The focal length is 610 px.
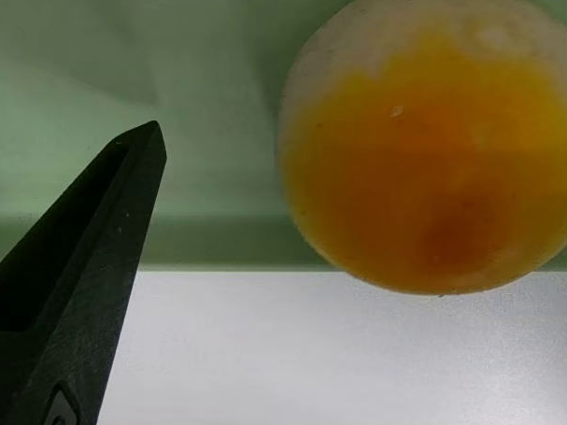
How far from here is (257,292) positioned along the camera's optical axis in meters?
0.180

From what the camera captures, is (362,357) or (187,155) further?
(362,357)

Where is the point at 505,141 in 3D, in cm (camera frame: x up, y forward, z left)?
(1.1, 9.4, -3.6)

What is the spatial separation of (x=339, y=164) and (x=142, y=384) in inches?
5.96

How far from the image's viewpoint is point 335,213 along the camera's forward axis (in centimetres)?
11.1

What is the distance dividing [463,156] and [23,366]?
0.224 ft

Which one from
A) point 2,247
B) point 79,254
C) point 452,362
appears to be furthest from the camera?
point 452,362

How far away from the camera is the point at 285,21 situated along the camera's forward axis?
0.118m

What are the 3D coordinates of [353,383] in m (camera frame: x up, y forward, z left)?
(-0.058, 0.209, -0.024)

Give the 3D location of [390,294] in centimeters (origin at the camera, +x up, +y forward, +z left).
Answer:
(-2.3, 17.3, -3.1)

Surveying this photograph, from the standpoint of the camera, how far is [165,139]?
0.143m

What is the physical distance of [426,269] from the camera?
111mm

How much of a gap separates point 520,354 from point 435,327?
0.100 feet

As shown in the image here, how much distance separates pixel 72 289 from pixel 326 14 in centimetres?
6.8

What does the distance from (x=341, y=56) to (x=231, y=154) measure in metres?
0.049

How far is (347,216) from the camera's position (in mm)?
109

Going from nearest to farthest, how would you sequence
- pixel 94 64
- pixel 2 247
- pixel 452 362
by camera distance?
pixel 94 64
pixel 2 247
pixel 452 362

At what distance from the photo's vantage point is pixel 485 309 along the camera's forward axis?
0.173m

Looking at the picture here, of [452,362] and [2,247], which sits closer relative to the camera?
[2,247]

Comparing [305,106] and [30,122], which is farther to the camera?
[30,122]

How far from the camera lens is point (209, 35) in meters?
0.122

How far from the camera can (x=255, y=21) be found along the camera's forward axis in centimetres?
11.8
